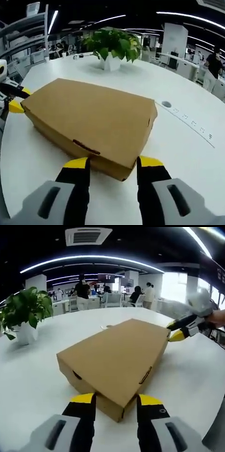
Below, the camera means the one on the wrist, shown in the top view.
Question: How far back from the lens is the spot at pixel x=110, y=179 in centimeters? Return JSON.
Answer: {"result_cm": 16.3}

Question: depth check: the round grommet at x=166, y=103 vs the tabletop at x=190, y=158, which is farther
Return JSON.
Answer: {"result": "round grommet"}

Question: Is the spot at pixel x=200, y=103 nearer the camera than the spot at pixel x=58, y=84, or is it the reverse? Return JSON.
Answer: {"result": "spot at pixel x=58, y=84"}

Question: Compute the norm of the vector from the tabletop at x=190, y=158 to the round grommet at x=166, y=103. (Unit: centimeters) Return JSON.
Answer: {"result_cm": 23.1}

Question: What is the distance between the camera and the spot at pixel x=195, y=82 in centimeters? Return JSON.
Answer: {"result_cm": 208.6}

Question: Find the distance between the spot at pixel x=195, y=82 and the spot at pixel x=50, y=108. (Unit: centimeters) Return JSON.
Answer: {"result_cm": 317.4}

